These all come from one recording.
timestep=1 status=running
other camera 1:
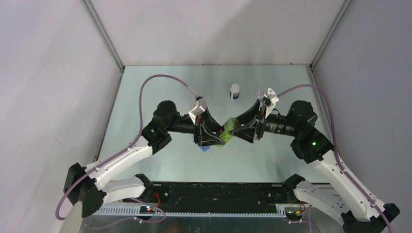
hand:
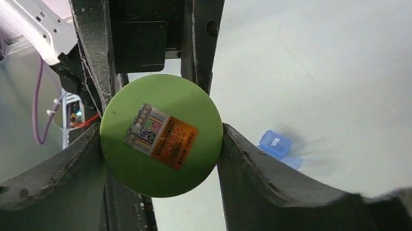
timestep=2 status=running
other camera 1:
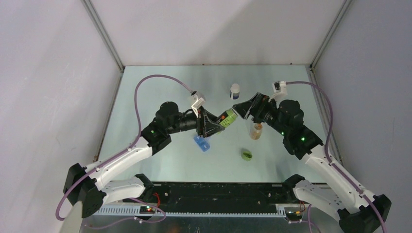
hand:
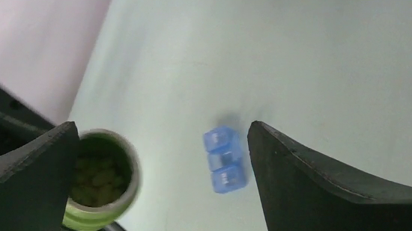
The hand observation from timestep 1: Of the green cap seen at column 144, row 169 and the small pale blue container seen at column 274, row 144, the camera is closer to the green cap.
